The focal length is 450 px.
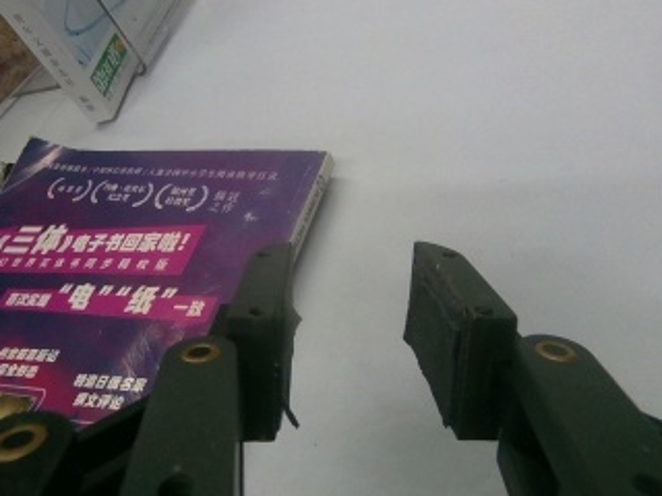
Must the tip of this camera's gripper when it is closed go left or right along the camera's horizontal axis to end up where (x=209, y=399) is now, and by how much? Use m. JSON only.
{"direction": "left", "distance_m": 0.020}

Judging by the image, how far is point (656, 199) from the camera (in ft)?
0.48

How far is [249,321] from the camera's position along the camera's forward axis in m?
0.07

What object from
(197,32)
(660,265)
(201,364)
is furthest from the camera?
(197,32)

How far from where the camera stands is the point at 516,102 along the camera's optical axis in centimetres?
18.5

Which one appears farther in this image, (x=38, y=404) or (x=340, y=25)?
(x=340, y=25)

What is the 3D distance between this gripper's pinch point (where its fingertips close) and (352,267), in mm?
52

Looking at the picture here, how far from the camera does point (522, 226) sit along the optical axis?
0.15 meters

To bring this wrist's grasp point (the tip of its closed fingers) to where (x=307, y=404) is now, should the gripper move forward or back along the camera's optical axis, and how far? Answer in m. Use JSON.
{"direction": "forward", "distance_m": 0.029}

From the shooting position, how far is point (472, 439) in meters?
0.08

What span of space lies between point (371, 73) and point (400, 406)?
16.1cm

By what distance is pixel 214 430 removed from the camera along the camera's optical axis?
5.4 cm

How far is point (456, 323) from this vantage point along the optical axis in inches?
3.03

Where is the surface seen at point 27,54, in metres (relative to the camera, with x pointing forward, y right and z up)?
(0.324, -0.227, 0.145)

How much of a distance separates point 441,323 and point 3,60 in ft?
1.24

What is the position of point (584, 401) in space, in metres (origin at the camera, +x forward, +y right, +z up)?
(0.059, 0.033, -0.020)

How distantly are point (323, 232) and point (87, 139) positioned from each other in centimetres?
18.5

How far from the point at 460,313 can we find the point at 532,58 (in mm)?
165

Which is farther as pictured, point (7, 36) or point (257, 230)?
point (7, 36)

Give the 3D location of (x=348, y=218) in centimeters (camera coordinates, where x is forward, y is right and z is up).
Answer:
(17.8, 0.7, 1.2)

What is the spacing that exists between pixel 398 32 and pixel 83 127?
0.664 ft

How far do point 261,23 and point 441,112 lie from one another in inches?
6.15

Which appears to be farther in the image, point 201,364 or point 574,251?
point 574,251

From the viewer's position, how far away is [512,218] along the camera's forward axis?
0.16m

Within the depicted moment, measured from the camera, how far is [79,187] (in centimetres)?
21.6

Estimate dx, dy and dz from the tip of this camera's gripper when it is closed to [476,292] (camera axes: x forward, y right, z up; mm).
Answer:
(-33, 21, -1)

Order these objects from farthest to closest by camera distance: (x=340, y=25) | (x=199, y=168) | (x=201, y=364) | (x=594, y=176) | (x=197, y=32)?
1. (x=197, y=32)
2. (x=340, y=25)
3. (x=199, y=168)
4. (x=594, y=176)
5. (x=201, y=364)
